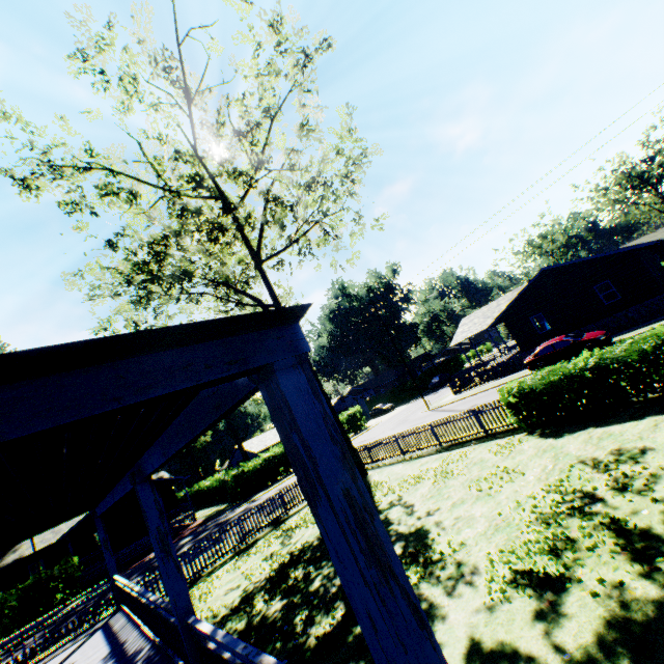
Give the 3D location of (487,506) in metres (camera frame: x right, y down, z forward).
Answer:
(3.96, 4.46, 8.47)

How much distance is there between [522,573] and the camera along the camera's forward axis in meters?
5.64

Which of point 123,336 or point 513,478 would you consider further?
point 513,478

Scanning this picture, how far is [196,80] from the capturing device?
607 inches

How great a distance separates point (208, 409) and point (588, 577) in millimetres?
6119

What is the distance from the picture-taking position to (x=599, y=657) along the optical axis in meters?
3.85

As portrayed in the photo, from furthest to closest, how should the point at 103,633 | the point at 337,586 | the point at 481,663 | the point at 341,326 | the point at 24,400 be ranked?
the point at 341,326 > the point at 103,633 > the point at 337,586 > the point at 481,663 > the point at 24,400

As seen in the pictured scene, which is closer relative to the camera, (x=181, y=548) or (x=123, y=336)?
(x=123, y=336)

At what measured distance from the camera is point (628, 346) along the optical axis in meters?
9.94

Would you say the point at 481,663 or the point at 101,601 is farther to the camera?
the point at 101,601

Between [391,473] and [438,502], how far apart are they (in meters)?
6.05

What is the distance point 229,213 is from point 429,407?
80.0ft

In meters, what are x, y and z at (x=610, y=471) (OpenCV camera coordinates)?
(6.18, 3.09, 7.36)

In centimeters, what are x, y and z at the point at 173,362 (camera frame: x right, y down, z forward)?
(-72, 14, 152)

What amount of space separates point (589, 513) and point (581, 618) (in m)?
2.57

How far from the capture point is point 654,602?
415cm

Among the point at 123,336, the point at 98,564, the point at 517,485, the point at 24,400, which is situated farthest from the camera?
the point at 98,564

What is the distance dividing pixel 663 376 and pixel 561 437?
10.6 ft

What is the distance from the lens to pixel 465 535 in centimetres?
766

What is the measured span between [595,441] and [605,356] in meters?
2.85

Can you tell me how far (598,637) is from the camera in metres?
4.07

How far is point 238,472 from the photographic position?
3316 cm

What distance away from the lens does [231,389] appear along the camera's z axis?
254cm
